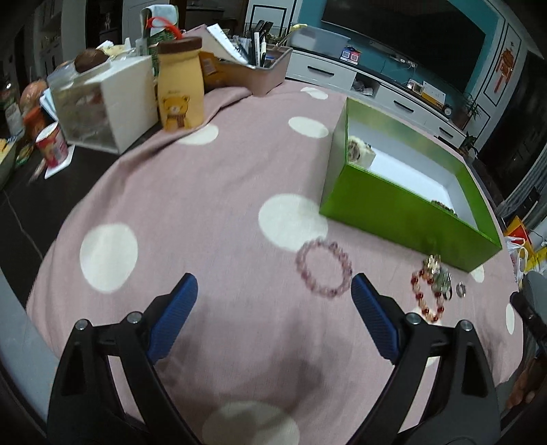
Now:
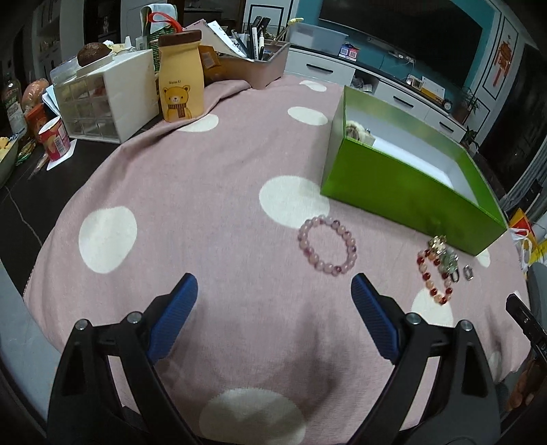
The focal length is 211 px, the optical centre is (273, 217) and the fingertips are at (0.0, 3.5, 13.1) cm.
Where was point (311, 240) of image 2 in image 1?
[309, 263]
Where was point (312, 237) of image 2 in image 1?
[310, 260]
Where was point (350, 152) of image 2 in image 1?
[352, 176]
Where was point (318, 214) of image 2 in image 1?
[316, 236]
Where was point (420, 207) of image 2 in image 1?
[417, 227]
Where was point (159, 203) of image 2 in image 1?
[159, 221]
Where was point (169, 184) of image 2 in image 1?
[169, 201]
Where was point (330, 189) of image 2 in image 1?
[329, 209]
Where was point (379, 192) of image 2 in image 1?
[378, 214]
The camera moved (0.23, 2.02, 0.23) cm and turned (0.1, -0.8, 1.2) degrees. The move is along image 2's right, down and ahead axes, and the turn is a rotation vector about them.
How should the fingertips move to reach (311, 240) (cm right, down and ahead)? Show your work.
In image 1: (309, 263)
Lens distortion: small
Corrected for the turn = (309, 263) rotated by (-0.1, 0.8, -1.2) degrees = (313, 263)
Shift in y = 263 − 240 = 23 px
Pixels from centre = 263 − 217 = 46 px
Depth = (focal length × move down − pixels from centre × move ahead) / shift = (211 × 2.02 − 46 × 0.23) / 23 = (426.22 − 10.58) / 23 = 415.64 / 23 = 18.1 cm
Right of the camera = (x − centre x) × depth / focal length = (311 − 273) × 18.1 / 211 = 3.3 cm
Down from the camera = (y − centre y) × depth / focal length = (240 − 217) × 18.1 / 211 = 2.0 cm
Offset = (right, down, depth) − fingertips = (3.3, 2.0, 18.1) − (0.0, 3.5, 13.1) = (3.3, -1.5, 5.0) cm
Between the fingers? no
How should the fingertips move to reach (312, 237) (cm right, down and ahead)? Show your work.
In image 1: (310, 260)
Lens distortion: small
Corrected for the turn = (310, 260) rotated by (-0.1, 0.8, -1.2) degrees = (314, 260)
Shift in y = 260 − 237 = 23 px
Pixels from centre = 260 − 217 = 43 px
Depth = (focal length × move down − pixels from centre × move ahead) / shift = (211 × 2.02 − 43 × 0.23) / 23 = (426.22 − 9.89) / 23 = 416.33 / 23 = 18.1 cm
Right of the camera = (x − centre x) × depth / focal length = (312 − 273) × 18.1 / 211 = 3.3 cm
Down from the camera = (y − centre y) × depth / focal length = (237 − 217) × 18.1 / 211 = 1.7 cm
Offset = (right, down, depth) − fingertips = (3.3, 1.7, 18.1) − (0.0, 3.5, 13.1) = (3.3, -1.8, 5.0) cm
Between the fingers? no
